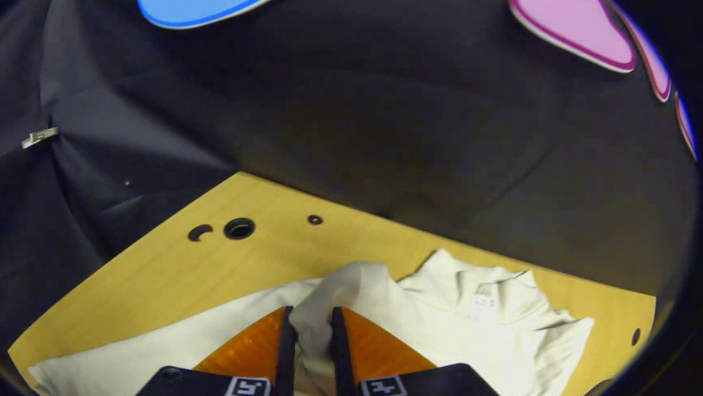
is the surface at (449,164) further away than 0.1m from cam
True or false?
True.
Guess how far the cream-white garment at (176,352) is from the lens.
It's roughly 0.182m from the lens.
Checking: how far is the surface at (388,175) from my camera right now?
Looks like 0.321m.
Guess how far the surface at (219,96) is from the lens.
Looks like 0.281m.
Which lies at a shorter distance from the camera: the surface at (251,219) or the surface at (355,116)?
The surface at (355,116).
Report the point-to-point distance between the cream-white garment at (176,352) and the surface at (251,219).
0.259m
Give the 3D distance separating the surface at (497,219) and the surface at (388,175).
It's about 0.160m.
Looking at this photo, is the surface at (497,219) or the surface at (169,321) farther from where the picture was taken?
My answer is the surface at (497,219).
